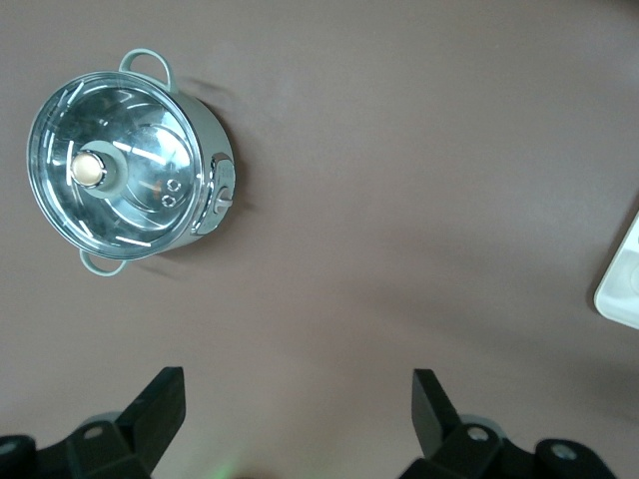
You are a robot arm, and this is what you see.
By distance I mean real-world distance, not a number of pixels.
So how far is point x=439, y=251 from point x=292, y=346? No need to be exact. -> 29 centimeters.
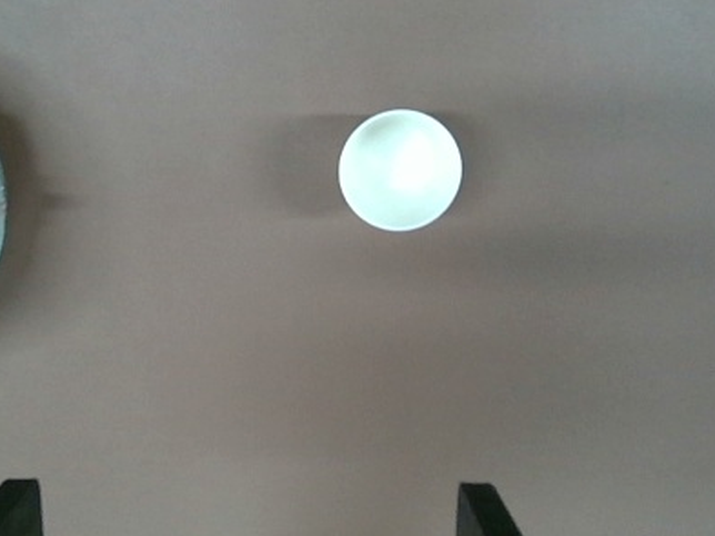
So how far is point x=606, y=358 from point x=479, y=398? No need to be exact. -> 11 centimeters.
